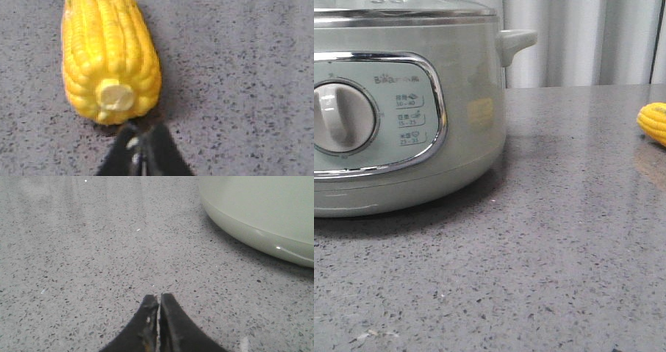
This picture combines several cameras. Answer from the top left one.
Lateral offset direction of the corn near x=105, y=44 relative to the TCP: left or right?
left
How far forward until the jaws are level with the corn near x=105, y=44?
0.109 meters
